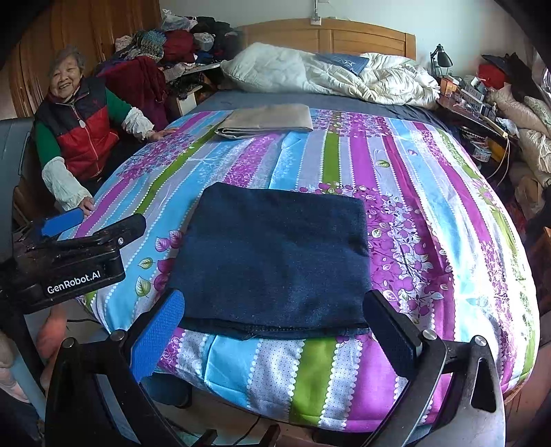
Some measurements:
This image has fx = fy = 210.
[request] How far away from the viewer does the spot at (338, 358) sit? Give it in mm. Roughly is fine.
[reply] 240 mm, roughly.
[request] Taking the spot at (234, 220) as the reference, how far behind it is the spot at (130, 157) in depth? Give it in mm. Roughly is fine.
[reply] The spot at (130, 157) sits 349 mm further back.
[request] What's the depth of the spot at (312, 87) in this frame? Give it in mm. Roughly is fine.
[reply] Close to 1018 mm.
